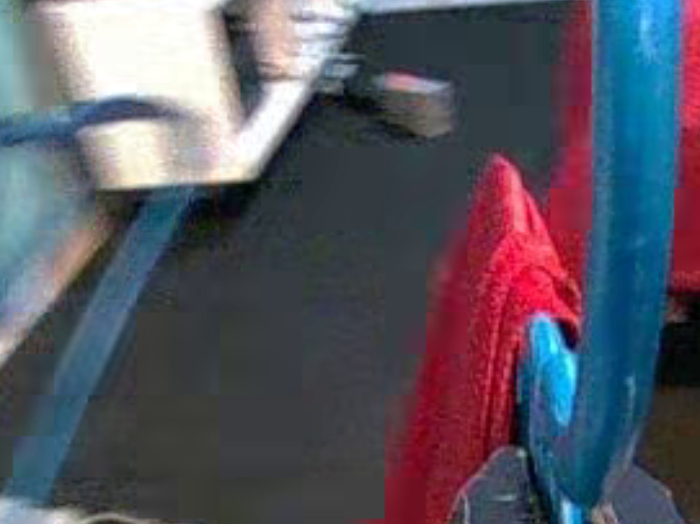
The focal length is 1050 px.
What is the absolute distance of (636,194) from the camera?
2.33 inches

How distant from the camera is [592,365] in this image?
0.066m

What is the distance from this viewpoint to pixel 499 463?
92mm

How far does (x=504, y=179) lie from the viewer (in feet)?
0.730

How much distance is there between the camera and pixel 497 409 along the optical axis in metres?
0.130

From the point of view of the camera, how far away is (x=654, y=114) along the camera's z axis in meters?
0.059
